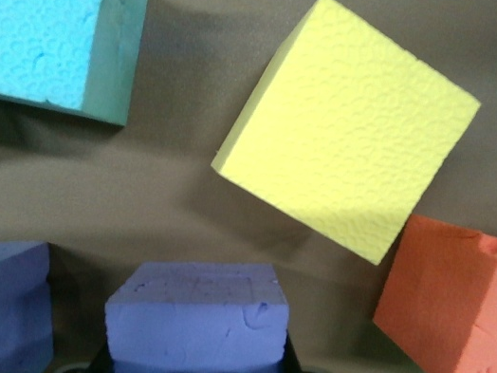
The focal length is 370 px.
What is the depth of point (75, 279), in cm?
17.6
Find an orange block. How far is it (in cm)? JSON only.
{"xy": [452, 304], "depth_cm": 13.9}
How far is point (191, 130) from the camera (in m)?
0.168
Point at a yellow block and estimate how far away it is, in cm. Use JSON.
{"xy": [347, 127], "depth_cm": 10.9}
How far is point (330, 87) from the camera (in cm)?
10.7
